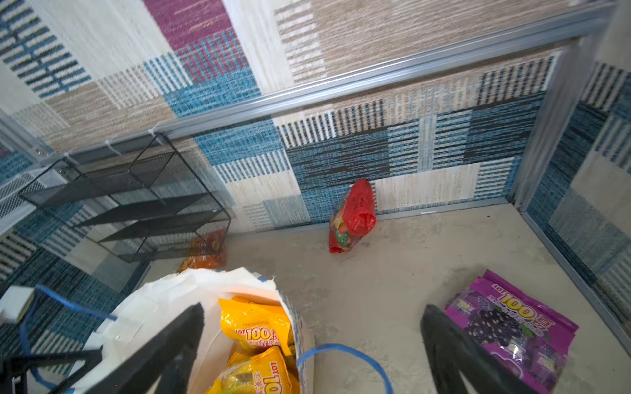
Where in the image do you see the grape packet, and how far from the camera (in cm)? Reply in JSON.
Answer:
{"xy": [512, 330], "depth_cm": 35.4}

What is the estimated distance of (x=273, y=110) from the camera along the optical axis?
0.437 meters

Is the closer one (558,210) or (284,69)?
(284,69)

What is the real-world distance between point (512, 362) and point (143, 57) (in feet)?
2.624

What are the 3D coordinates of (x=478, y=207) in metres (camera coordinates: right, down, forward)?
(0.426, 0.026, 0.587)

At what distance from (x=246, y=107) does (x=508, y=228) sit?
644 millimetres

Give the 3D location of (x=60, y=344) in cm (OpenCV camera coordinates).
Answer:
(-67.8, 36.7, 58.3)

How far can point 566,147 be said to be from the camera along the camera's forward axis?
45.3cm

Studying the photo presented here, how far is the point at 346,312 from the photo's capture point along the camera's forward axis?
1.626ft

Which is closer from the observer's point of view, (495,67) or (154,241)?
(495,67)

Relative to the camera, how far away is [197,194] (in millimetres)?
617

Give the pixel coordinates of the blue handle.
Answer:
(339, 347)

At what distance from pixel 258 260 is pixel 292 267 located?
0.117 metres

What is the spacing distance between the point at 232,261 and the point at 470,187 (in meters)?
0.710

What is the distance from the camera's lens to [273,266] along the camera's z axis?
24.89 inches

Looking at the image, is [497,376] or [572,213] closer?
[497,376]

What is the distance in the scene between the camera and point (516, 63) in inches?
16.24

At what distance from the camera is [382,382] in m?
0.399

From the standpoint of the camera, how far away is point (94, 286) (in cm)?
66.9
